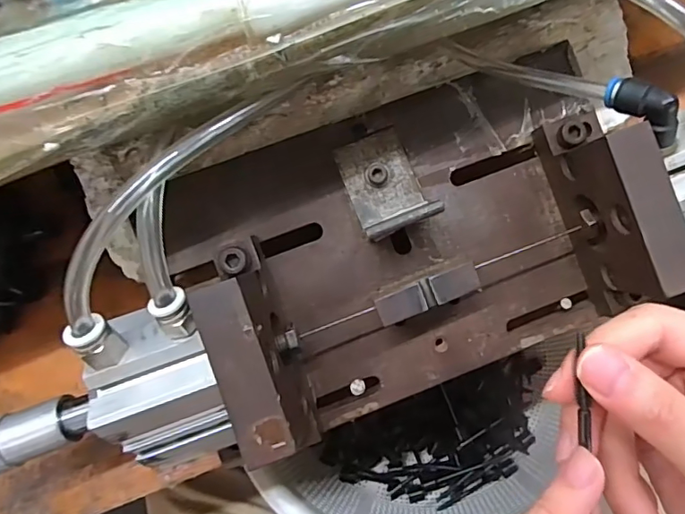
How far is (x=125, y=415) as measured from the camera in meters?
0.208

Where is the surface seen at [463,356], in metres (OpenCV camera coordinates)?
(0.065, 0.052, 0.265)

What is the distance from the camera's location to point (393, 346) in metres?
0.265

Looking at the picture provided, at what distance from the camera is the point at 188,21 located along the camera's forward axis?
0.170m

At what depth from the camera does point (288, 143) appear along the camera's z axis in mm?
263

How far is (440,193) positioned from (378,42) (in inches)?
3.75

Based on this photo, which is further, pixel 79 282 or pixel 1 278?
pixel 1 278

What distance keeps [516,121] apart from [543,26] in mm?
65

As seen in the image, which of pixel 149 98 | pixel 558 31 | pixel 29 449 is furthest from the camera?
pixel 558 31

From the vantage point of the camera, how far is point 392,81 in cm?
27.5

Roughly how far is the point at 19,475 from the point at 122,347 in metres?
0.143

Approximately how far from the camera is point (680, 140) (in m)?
0.206

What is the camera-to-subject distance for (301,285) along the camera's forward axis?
0.871 feet

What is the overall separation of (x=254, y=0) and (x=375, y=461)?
19.09 inches

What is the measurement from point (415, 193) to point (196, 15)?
13.1 centimetres

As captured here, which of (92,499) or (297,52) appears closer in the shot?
(297,52)

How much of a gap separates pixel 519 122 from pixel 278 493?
363 mm

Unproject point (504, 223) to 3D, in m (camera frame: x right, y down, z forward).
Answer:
(0.087, -0.018, 0.260)

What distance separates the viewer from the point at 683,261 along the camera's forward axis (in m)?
0.191

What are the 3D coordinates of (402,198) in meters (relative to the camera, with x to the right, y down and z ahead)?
(0.032, -0.031, 0.257)

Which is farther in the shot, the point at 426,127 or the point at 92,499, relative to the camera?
the point at 92,499

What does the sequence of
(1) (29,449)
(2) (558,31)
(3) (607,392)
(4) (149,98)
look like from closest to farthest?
(3) (607,392) < (4) (149,98) < (1) (29,449) < (2) (558,31)

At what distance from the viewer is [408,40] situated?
191 mm
